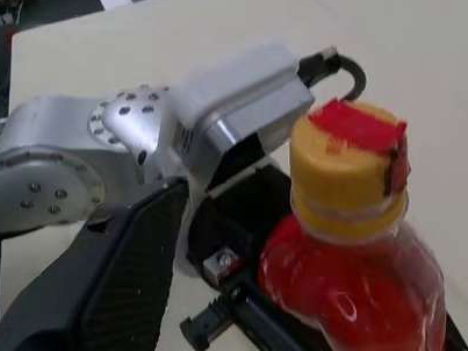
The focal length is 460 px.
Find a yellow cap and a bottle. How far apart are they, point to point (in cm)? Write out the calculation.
Yellow cap: at (340, 198), depth ~ 10.4 cm
Bottle: at (343, 265), depth ~ 12.3 cm
Gap across the image ~ 2.0 cm
Depth gap = 12.3 - 10.4 = 1.9 cm
Total distance = sqrt(gap across the image**2 + depth gap**2) = sqrt(2.0**2 + 1.9**2) = 2.8 cm
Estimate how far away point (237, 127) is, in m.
0.135
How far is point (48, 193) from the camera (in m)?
0.214
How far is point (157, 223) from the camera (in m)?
0.086
